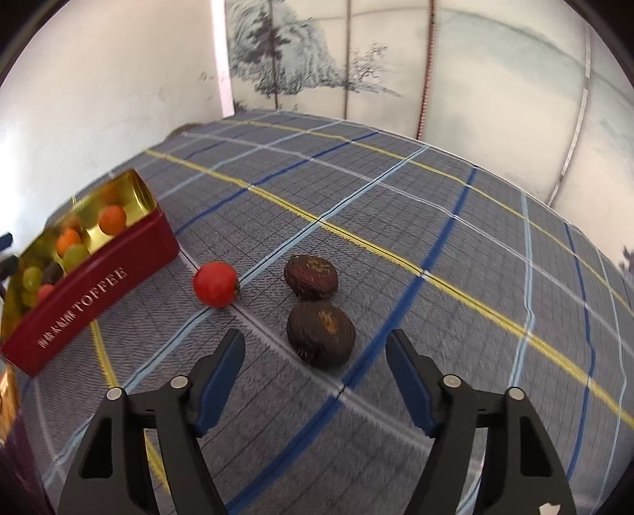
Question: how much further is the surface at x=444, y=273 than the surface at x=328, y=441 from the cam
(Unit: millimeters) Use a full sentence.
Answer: Relative to the camera, the surface at x=444, y=273 is deeper than the surface at x=328, y=441 by 76 millimeters.

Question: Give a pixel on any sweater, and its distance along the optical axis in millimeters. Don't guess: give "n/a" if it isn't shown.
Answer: n/a

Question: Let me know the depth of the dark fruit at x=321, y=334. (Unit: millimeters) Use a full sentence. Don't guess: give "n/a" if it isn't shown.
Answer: In this image, the depth of the dark fruit at x=321, y=334 is roughly 118 millimeters.

